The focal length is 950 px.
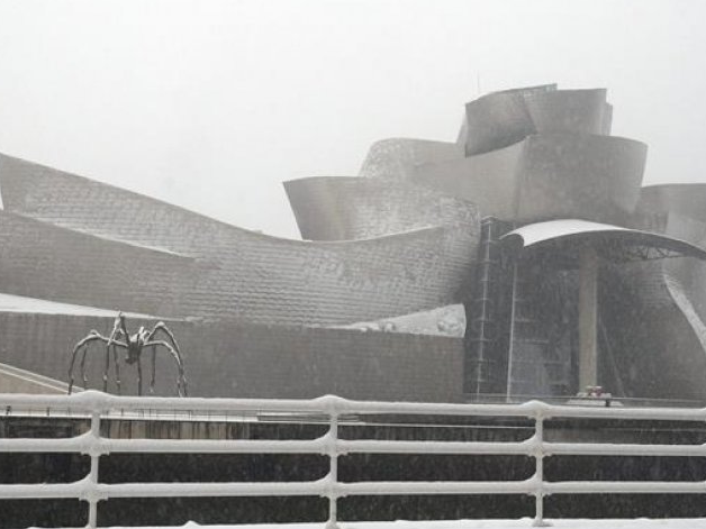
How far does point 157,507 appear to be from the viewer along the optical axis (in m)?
7.93

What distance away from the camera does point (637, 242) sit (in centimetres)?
3523

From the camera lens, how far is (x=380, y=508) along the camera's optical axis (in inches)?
326

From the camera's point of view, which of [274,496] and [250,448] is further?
[274,496]

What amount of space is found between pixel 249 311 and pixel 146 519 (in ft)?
80.2

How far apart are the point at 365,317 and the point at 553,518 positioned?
2638cm

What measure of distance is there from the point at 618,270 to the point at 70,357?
24.2m

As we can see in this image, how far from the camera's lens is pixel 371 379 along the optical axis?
31.1 metres

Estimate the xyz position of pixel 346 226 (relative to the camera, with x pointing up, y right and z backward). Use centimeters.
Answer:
(163, -28, -4049)

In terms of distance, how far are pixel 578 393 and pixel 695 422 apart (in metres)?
19.8

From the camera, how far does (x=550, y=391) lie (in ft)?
127

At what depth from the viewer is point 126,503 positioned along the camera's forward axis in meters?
7.80

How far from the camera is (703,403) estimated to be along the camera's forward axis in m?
37.7

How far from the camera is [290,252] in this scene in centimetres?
3347

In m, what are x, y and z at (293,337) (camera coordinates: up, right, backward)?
(-2.37, -1.92, -30.57)

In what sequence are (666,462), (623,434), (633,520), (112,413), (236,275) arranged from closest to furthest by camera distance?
(633,520), (666,462), (623,434), (112,413), (236,275)

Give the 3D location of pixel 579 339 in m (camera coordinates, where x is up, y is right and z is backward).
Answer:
(-3.05, 9.11, -38.83)

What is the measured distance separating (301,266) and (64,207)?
8.50 metres

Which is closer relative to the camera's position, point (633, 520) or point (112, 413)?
point (633, 520)

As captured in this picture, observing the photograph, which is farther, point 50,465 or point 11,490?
point 50,465

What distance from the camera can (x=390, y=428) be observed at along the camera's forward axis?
991 centimetres

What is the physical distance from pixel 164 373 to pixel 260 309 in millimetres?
5615

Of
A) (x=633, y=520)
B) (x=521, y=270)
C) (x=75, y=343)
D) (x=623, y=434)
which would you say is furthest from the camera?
(x=521, y=270)
